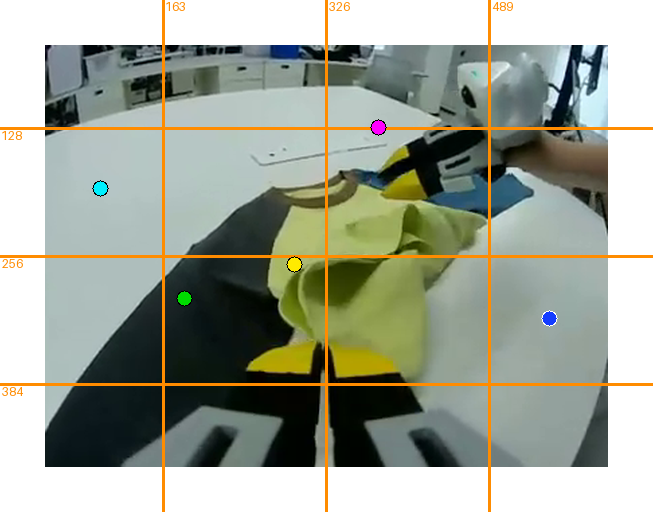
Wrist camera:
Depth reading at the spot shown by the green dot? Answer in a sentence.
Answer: The camera is 22.8 centimeters from the spot shown by the green dot.
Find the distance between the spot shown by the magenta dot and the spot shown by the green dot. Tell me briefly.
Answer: Roughly 60.0 centimeters.
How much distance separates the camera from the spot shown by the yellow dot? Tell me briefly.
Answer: Estimated at 27.1 centimeters.
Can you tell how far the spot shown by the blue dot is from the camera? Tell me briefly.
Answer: Roughly 25.8 centimeters.
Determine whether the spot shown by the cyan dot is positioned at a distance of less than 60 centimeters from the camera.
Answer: yes
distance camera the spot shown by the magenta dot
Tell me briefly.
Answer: Looks like 64.0 centimeters.
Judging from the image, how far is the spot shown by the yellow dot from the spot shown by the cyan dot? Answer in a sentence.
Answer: It comes to 35.5 centimeters.
